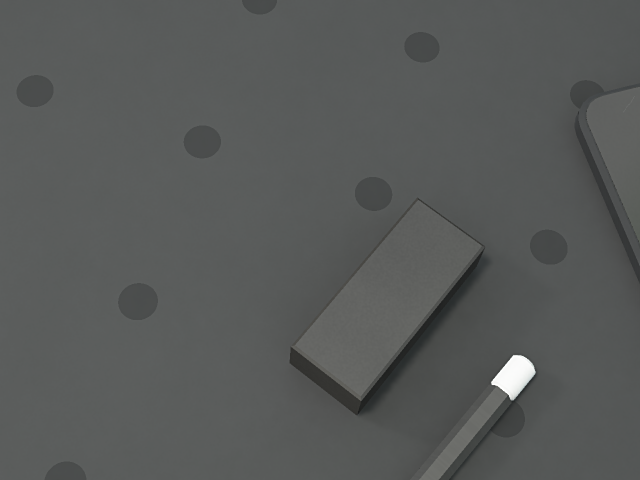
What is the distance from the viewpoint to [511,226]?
1.169ft

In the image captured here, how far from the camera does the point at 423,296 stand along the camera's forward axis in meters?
0.328

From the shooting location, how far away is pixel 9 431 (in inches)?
12.80

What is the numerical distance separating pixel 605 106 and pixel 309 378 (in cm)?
12.5

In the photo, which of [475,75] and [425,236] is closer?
[425,236]

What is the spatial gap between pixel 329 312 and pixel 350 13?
0.361ft

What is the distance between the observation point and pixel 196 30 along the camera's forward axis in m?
0.378

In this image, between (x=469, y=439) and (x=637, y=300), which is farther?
(x=637, y=300)

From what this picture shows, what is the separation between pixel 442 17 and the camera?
15.13 inches

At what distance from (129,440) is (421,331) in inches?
3.40

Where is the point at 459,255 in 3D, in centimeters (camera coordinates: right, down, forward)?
(3.9, 0.4, 33.4)

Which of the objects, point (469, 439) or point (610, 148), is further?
point (610, 148)

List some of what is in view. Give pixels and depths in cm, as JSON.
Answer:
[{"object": "block", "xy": [385, 305], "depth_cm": 32.7}]

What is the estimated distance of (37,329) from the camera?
0.337 metres

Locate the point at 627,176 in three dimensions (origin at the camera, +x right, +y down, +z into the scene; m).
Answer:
(0.092, -0.019, 0.355)

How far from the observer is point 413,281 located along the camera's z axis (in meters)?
0.330

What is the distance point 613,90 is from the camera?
14.50 inches

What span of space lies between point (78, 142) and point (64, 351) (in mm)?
66
